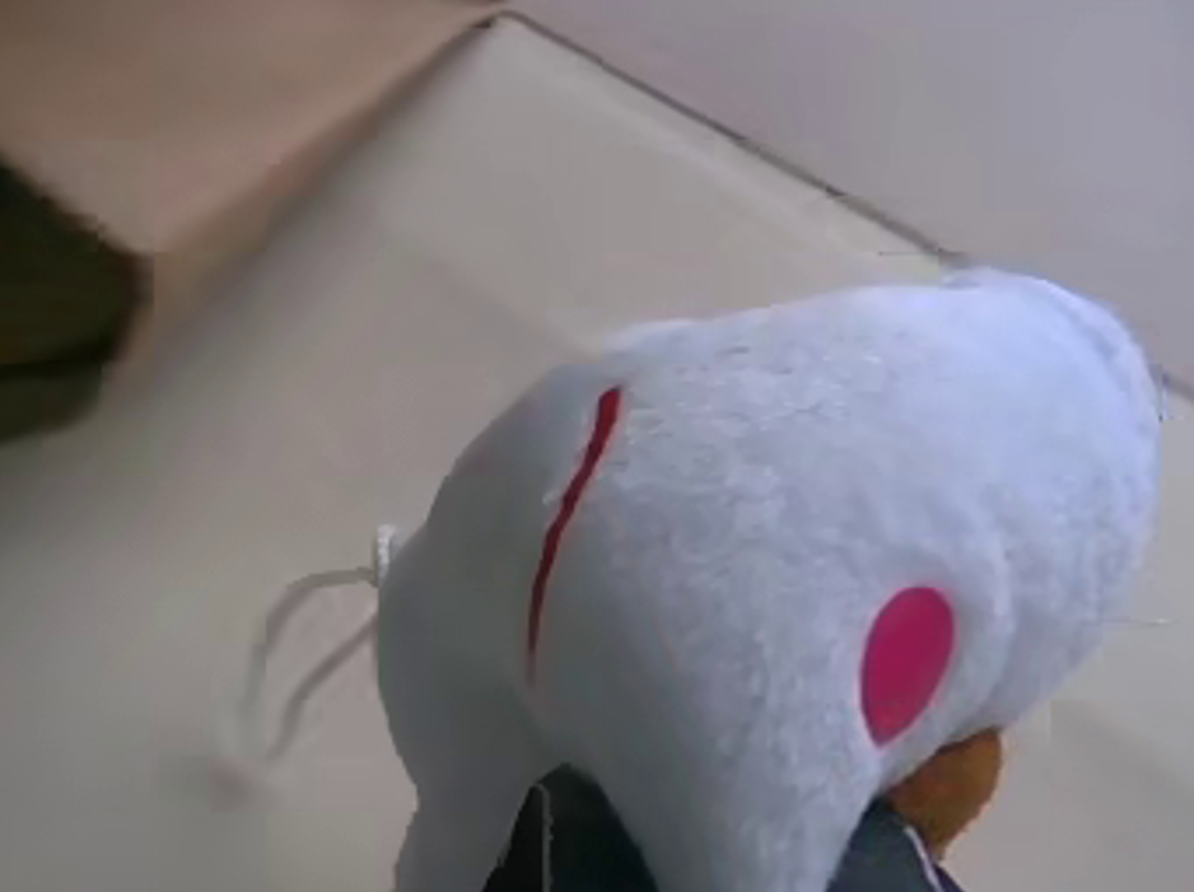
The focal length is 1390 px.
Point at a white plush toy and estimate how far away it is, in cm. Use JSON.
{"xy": [768, 554], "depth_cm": 7.4}
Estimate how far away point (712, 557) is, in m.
0.073
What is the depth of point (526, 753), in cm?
8.9
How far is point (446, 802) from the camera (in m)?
0.104
